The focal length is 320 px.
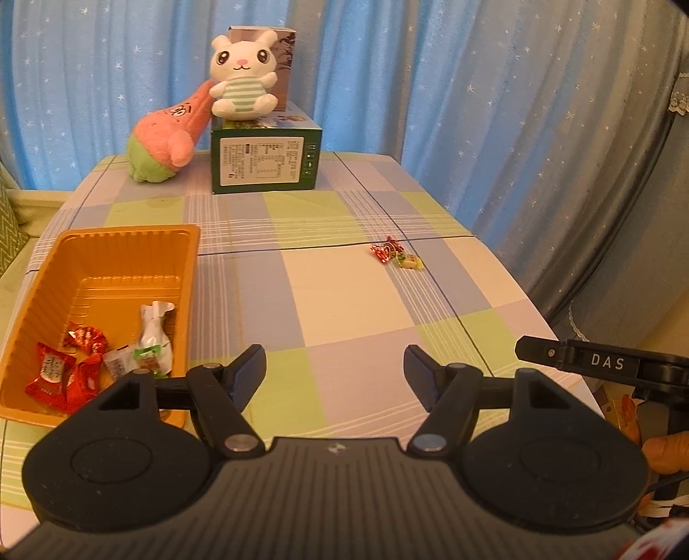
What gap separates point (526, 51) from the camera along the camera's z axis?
0.666 m

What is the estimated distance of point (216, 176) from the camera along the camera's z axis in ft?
1.775

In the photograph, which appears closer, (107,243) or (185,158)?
(107,243)

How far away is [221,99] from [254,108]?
6.4 cm

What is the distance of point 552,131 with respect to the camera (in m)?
0.836

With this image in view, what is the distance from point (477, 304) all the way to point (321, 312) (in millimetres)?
241

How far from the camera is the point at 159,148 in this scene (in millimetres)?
510

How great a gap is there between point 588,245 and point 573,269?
13.4 centimetres

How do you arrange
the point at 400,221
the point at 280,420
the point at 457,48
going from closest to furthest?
the point at 280,420 < the point at 400,221 < the point at 457,48

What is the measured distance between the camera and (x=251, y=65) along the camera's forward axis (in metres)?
0.467

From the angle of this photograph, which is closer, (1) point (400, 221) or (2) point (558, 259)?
(1) point (400, 221)

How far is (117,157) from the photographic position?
648 mm

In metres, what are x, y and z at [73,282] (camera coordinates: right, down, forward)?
(-0.355, 0.014, 0.326)

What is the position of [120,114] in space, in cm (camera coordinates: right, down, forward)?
(-67.2, -49.0, 74.5)

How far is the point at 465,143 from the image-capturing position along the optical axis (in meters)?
0.869

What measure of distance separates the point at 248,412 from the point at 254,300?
149 mm

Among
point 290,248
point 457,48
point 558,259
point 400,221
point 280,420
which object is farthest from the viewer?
point 558,259

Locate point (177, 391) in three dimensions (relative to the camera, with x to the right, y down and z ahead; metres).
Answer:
(-0.049, 0.037, 0.086)

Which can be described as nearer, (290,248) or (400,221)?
(290,248)

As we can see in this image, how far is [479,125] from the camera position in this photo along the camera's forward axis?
2.680ft

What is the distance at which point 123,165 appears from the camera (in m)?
0.612

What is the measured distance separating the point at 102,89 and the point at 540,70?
1.371 m

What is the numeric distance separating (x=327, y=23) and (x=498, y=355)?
0.809 meters
